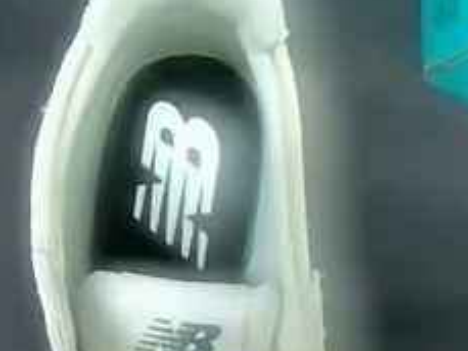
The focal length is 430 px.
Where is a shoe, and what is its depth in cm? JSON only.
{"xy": [164, 196], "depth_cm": 15.3}
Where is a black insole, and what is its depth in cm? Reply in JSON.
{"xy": [180, 156], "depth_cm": 15.2}
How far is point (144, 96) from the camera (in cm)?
15.0
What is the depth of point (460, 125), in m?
0.219
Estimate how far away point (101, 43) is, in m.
0.106
